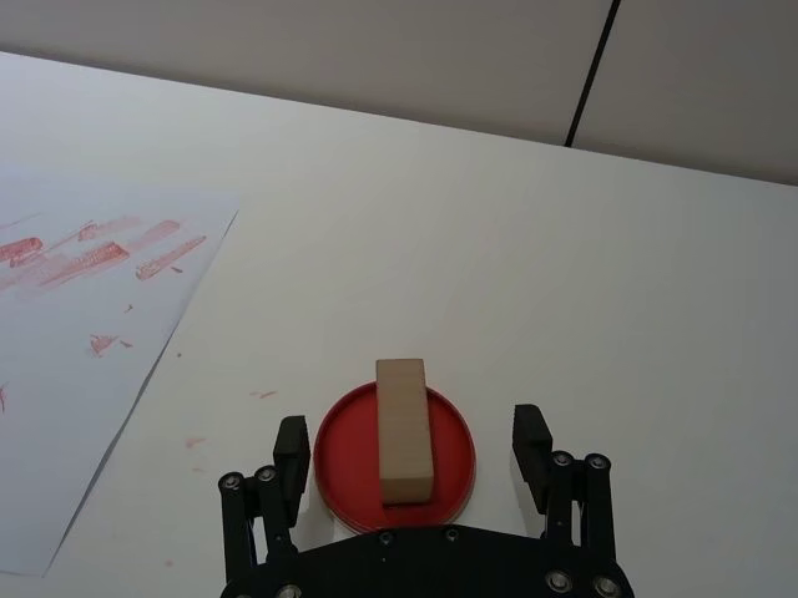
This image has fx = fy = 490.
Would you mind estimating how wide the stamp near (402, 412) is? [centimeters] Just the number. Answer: 1.7
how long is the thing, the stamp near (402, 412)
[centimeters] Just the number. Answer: 5.2
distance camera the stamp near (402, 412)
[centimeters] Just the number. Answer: 17.5
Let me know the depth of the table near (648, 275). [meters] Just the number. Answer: 0.262
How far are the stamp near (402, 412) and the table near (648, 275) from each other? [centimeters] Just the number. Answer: 16.7
